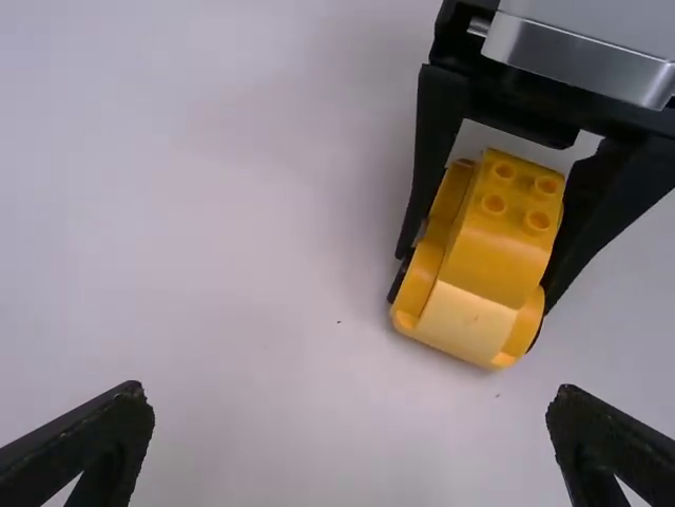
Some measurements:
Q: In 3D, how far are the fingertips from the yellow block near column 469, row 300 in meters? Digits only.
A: 0.078
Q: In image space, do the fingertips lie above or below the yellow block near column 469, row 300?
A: below
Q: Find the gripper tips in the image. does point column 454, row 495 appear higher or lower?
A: lower
